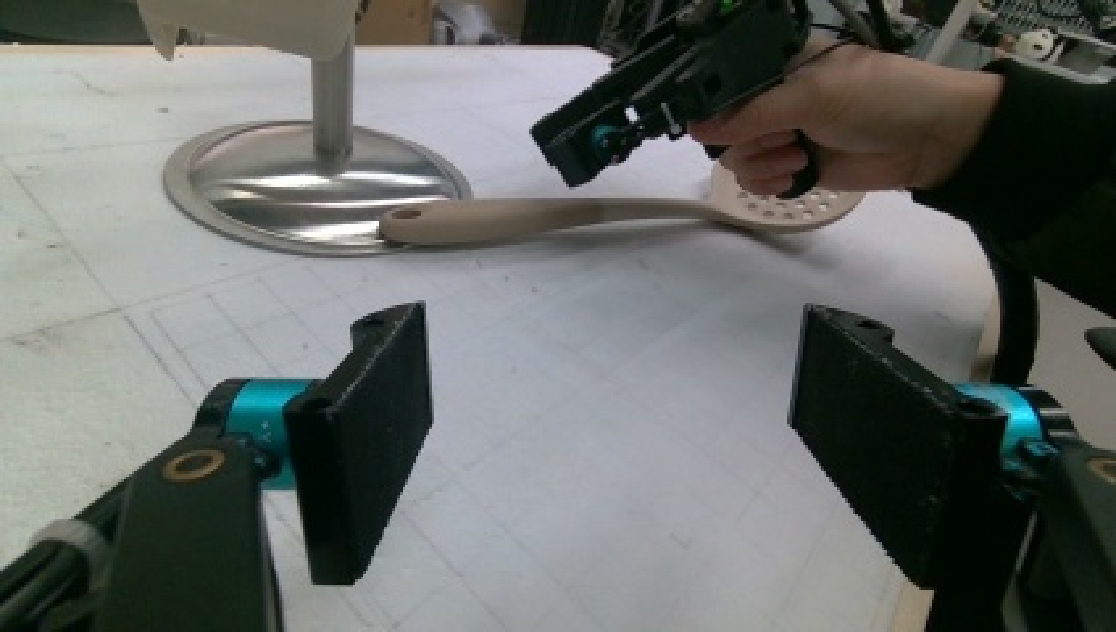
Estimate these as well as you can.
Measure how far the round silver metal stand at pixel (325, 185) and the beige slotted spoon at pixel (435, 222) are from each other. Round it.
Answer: Roughly 7cm
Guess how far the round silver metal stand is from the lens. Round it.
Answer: Roughly 29cm
